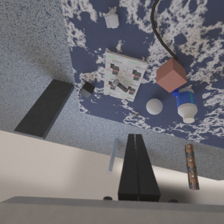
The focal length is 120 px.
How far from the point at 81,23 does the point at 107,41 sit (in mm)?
75

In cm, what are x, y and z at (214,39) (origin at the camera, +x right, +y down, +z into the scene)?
(23.6, -16.8, 25.8)

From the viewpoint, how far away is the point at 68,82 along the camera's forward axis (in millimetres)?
1818

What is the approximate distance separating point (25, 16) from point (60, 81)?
0.75m

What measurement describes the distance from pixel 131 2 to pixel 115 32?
71mm

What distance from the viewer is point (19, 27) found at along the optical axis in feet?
4.38

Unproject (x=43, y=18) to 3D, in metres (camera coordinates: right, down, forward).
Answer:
(-0.617, -0.856, 1.194)

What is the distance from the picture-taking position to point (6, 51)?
5.372ft

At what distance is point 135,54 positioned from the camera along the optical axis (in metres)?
0.34

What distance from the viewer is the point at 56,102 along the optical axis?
63.97 inches

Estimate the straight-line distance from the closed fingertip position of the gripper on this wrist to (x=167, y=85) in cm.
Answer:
25.9

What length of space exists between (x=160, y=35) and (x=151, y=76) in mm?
123

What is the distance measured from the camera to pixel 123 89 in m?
0.42

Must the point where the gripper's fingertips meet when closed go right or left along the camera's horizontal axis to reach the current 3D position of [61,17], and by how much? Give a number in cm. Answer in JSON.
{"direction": "left", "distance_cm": 46.2}

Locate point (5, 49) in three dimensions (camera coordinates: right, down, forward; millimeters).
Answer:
(-1257, -750, 1617)

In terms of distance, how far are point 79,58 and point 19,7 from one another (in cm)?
129.0

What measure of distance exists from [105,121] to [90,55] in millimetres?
2157

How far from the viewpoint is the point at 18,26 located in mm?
1328

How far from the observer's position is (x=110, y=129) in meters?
2.79

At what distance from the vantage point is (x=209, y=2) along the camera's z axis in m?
0.22

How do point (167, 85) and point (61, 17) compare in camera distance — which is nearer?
point (167, 85)
